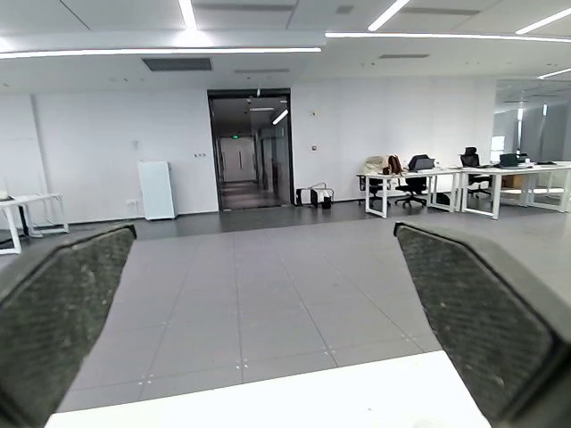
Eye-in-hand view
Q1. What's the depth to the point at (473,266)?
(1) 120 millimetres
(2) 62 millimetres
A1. 2

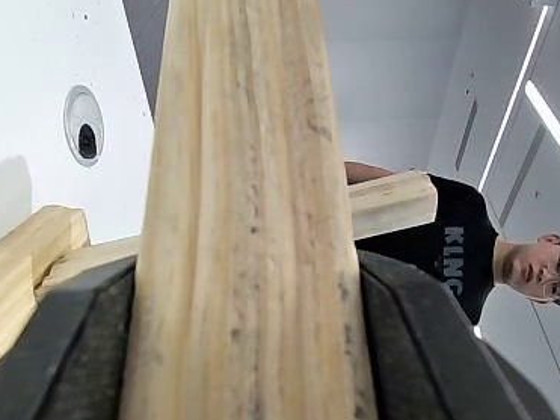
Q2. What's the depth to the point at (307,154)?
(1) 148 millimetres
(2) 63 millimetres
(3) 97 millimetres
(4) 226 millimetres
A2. 3

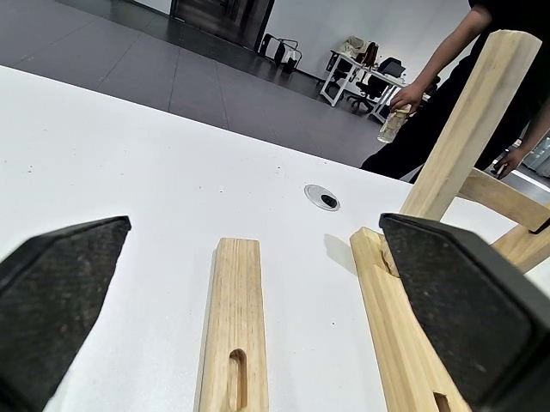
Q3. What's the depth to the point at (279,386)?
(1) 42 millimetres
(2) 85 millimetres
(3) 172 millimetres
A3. 3

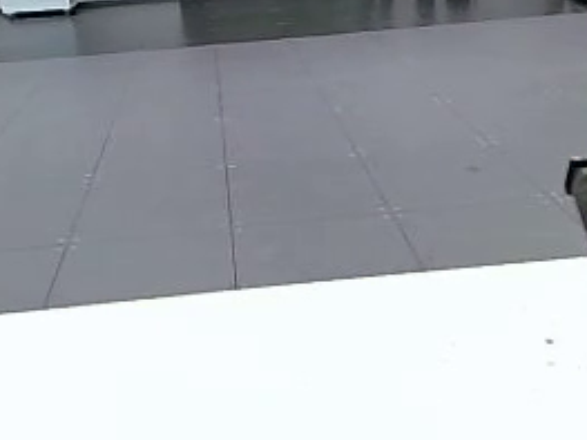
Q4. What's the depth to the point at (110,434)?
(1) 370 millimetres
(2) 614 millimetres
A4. 1

